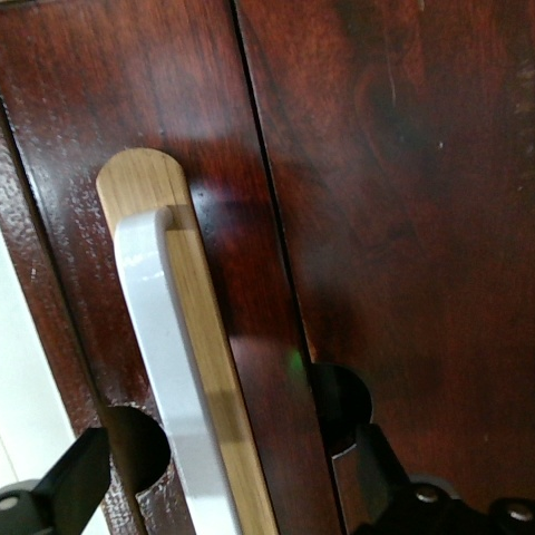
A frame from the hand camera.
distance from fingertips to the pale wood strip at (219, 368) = 1.8 cm
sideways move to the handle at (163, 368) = 1.7 cm left
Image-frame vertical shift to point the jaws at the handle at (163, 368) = up
